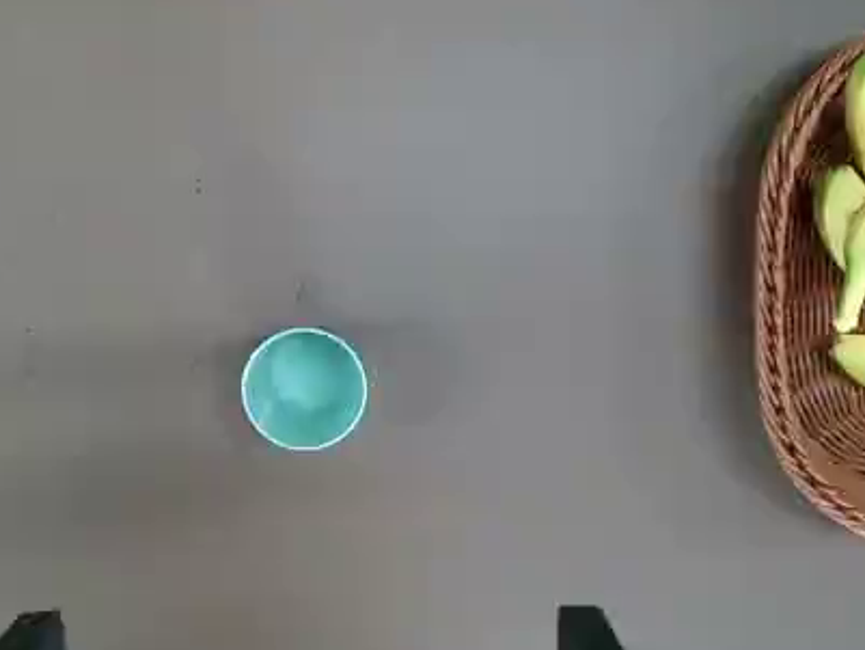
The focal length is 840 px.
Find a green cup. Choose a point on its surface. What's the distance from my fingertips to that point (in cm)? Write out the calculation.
Where the fingertips would meet: at (319, 613), depth ≈ 15.6 cm
Green cup: at (303, 381), depth ≈ 58.3 cm
Ahead = object depth - fingertip depth = 58.3 - 15.6 = 42.7 cm
Right of the fingertips ≈ -3.5 cm
Down from the fingertips ≈ -1.3 cm
Total distance = √(ahead² + right² + down²) = √(42.7² + (-3.5)² + (-1.3)²) = 42.9 cm
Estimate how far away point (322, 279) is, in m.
0.59
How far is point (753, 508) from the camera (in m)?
0.61
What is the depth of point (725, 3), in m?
0.57
